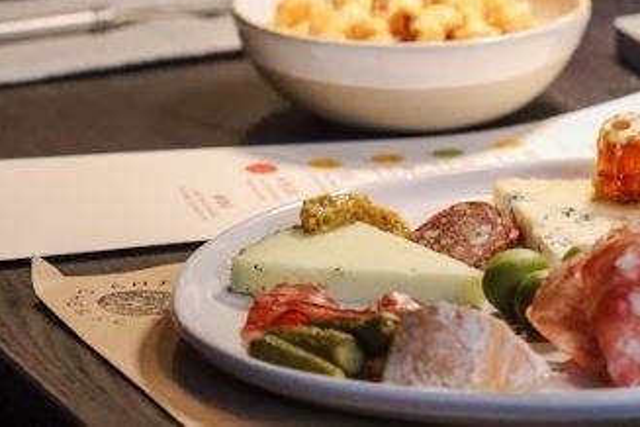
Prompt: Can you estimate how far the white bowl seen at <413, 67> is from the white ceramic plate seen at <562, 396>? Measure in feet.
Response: 0.9

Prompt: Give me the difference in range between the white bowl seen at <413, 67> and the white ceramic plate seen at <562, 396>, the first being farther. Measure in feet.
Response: 0.8

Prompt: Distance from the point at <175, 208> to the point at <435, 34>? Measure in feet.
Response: 0.4

